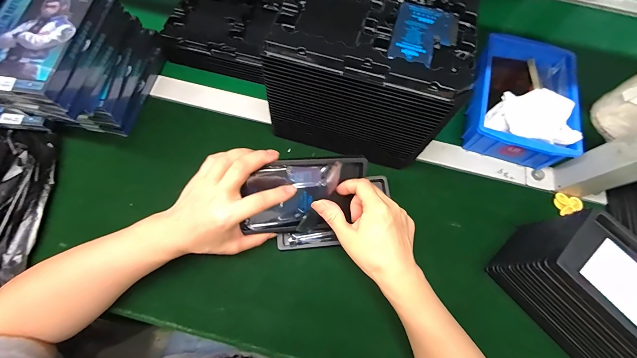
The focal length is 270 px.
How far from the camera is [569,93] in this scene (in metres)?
0.411

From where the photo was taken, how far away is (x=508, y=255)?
349 mm

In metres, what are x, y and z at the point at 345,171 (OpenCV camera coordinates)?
(0.034, -0.009, 0.347)

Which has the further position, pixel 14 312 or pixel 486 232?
pixel 486 232

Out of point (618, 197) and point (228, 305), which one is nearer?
point (228, 305)

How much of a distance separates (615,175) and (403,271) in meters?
0.320

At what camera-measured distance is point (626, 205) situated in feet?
1.269

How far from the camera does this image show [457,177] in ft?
1.375

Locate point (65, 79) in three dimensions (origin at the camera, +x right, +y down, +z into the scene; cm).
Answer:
(-28.4, -11.2, 30.5)

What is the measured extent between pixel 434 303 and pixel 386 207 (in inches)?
4.26

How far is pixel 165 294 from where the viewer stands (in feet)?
1.098

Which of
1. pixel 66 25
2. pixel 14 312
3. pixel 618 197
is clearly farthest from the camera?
pixel 618 197

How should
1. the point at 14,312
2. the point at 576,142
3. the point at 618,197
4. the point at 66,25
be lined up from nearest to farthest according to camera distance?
the point at 14,312, the point at 66,25, the point at 576,142, the point at 618,197

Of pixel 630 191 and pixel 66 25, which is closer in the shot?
pixel 66 25

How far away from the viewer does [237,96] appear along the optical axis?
1.473ft

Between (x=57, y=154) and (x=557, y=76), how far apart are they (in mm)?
772

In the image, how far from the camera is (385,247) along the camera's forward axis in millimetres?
281

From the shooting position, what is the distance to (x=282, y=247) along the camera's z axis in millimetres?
353

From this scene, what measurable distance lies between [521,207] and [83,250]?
0.566m

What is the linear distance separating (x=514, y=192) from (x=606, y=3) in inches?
21.55

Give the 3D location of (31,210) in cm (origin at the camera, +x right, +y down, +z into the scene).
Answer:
(-37.9, 4.1, 35.9)

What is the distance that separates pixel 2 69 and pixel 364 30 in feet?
1.273

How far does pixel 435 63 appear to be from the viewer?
277 millimetres
